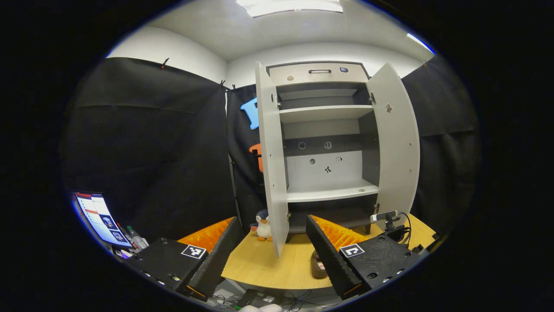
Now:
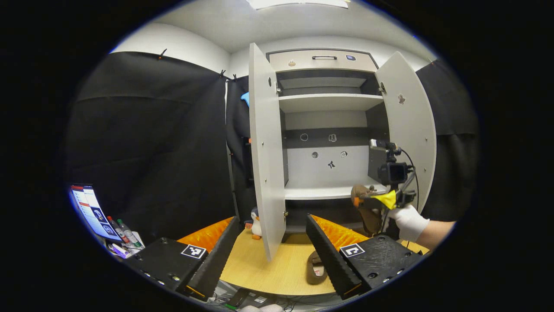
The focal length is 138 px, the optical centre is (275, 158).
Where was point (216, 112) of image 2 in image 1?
[217, 122]
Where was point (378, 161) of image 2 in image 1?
[371, 165]
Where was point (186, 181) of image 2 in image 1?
[192, 189]
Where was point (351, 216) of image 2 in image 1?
[350, 217]
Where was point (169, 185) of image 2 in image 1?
[175, 193]
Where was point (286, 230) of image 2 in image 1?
[289, 230]
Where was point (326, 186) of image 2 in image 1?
[324, 189]
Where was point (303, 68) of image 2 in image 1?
[301, 82]
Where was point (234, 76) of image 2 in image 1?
[233, 86]
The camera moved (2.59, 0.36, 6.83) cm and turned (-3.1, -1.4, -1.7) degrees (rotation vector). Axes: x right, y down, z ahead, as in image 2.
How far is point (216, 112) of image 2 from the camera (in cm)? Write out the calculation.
Match in image 1: (217, 122)
Lens distortion: too large to triangulate
Depth ~ 101.0 cm
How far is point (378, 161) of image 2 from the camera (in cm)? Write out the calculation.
Match in image 1: (371, 165)
Lens distortion: too large to triangulate
Depth ~ 57.5 cm
